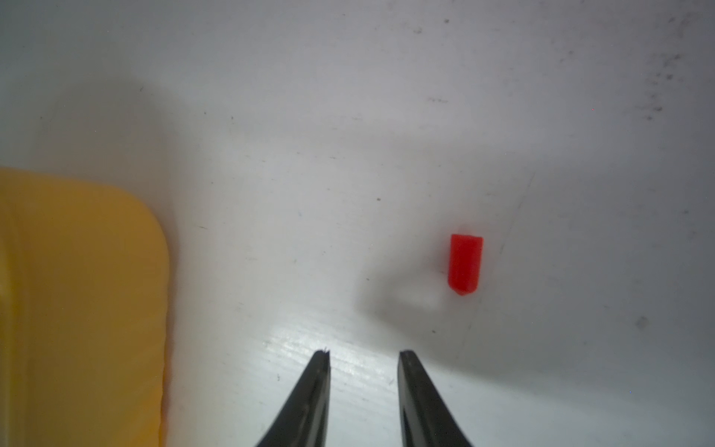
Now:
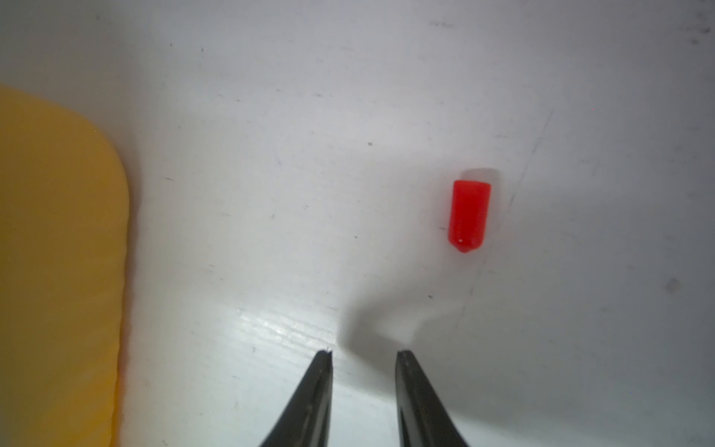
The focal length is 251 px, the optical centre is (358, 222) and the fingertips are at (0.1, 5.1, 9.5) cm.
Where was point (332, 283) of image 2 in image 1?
[347, 319]
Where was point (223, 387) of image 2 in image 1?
[251, 412]
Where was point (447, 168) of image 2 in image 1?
[445, 221]
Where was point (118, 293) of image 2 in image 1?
[161, 344]
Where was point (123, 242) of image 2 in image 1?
[165, 296]
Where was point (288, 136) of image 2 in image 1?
[307, 191]
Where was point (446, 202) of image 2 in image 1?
[445, 250]
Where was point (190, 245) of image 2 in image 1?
[221, 286]
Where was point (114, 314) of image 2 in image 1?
[158, 363]
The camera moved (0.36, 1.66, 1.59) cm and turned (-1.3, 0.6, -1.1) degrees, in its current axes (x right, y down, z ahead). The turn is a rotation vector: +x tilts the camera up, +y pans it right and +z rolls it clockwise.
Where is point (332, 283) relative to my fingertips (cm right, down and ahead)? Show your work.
Same point in image 1: (347, 319)
Lens distortion: small, but non-square pixels can throw off triangulation
Estimated depth ≈ 10.6 cm
Right of the camera ≈ -1.1 cm
Down from the camera ≈ 2.4 cm
From the fingertips = (right, down, depth) - fingertips = (-1.1, 2.4, 10.6) - (0.1, 5.1, 9.5) = (-1.2, -2.7, 1.1) cm
Between the fingers? no
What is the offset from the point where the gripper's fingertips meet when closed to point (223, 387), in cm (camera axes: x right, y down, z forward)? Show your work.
Same point in image 1: (251, 412)
Lens distortion: small
With the camera's turn undone = (251, 412) rotated by (1.3, -0.6, 1.1) degrees = (246, 402)
Parallax in x = 246 - 223 = 23 px
Pixels from centre = 246 - 358 = -112 px
Depth = (focal length * move right - pixels from centre * move ahead) / parallax = (251 * 0.36 - (-112) * 1.59) / 23 = (90.36 - (-178.08)) / 23 = 268.44 / 23 = 11.7 cm
Right of the camera ≈ -6.3 cm
Down from the camera ≈ 7.2 cm
From the fingertips = (right, down, depth) - fingertips = (-6.3, 7.2, 11.7) - (0.1, 5.1, 9.5) = (-6.4, 2.1, 2.2) cm
Between the fingers? no
